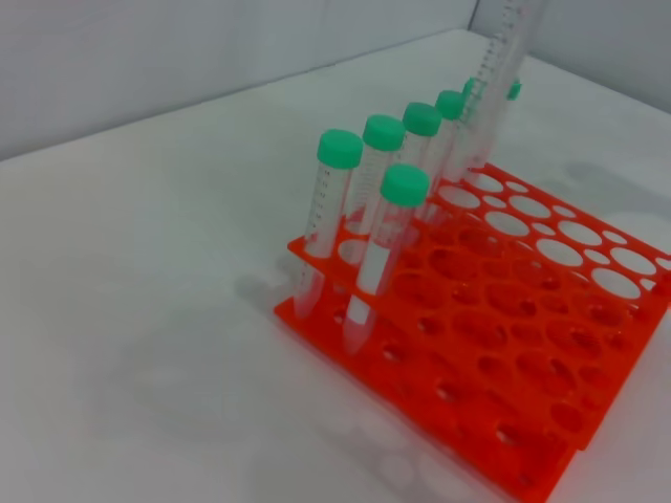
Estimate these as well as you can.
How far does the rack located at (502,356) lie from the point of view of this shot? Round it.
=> 31 cm
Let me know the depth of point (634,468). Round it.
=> 34 cm
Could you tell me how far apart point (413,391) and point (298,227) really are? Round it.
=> 15 cm
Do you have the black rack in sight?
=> no
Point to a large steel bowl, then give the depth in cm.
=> large steel bowl not found
